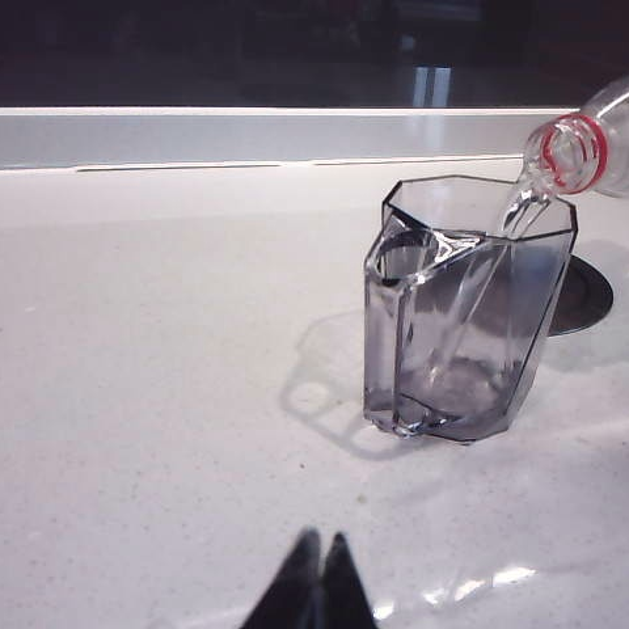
[request] Does the TCP fall short of the stream at (507,216) after 0.4 meters along its heading?
[reply] No.
[request] How far forward is the mug at (469,315), measured from the fingertips along where the gripper points? I need it in m. Digits only.
[reply] 0.14
[request] For alignment with the stream at (507,216), what lateral step should the arm take? I need it in m.
[reply] right: 0.06
[request] From the wrist camera, does the mug at (469,315) show up left or right of the gripper?
[reply] right
